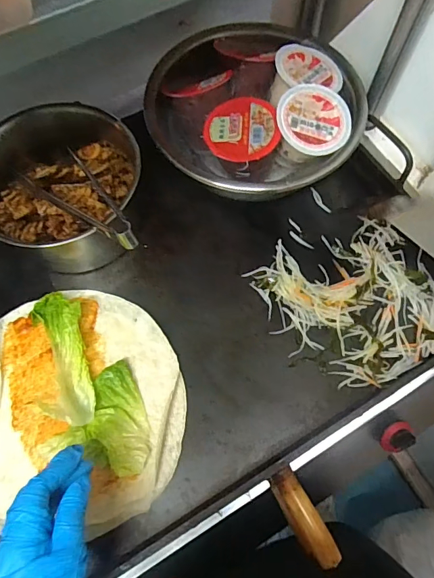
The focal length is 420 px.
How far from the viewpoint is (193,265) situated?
1.787 feet

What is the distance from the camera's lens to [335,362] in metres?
0.49

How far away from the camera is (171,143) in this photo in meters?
0.58

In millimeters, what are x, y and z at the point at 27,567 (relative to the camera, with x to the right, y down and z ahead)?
(-136, 200, 299)

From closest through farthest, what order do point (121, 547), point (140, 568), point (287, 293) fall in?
1. point (121, 547)
2. point (287, 293)
3. point (140, 568)

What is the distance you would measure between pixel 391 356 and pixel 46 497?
38.4 cm

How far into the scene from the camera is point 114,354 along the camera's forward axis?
0.49 metres

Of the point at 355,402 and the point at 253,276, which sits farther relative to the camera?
the point at 253,276

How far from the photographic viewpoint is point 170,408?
0.46 metres

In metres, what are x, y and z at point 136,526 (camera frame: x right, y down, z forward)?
(-0.083, 0.246, 0.432)

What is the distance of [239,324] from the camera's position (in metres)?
0.51

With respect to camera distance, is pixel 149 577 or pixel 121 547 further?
pixel 149 577

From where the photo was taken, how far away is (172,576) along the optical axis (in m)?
0.63

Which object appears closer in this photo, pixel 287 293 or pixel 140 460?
pixel 140 460

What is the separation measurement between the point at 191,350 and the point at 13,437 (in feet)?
0.71

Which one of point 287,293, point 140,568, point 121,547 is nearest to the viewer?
point 121,547

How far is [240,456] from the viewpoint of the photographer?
0.45m

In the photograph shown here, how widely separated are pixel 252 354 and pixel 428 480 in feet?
3.08

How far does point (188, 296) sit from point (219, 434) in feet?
0.55

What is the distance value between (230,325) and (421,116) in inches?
15.41

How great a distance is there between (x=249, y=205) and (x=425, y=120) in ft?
0.88

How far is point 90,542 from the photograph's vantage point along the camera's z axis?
427 millimetres

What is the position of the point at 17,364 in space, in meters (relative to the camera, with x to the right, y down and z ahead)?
(-0.235, 0.090, 0.492)
